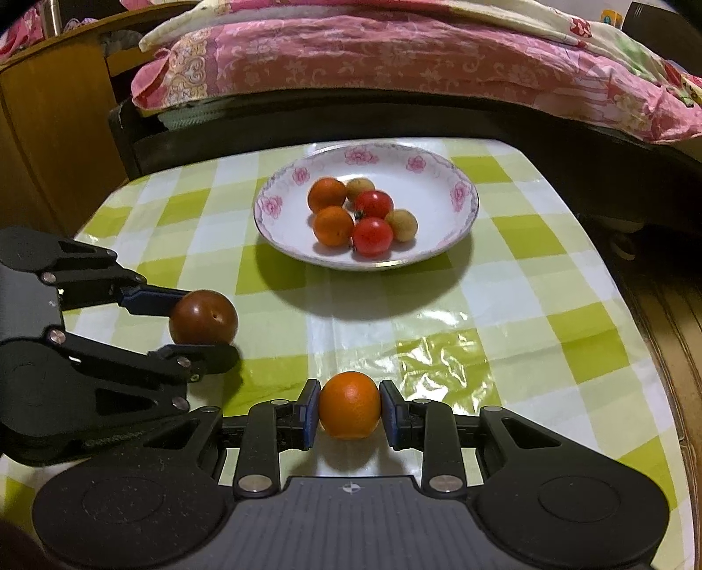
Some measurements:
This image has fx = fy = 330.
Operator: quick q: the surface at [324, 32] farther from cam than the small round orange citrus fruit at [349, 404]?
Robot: yes
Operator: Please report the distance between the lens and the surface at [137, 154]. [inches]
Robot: 14.3 inches
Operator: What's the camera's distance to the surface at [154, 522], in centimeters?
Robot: 3.8 centimeters
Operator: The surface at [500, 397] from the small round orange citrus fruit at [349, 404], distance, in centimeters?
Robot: 10.1 centimeters
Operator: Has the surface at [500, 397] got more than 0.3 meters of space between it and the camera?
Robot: no
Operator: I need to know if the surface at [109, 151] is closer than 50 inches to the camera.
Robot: yes
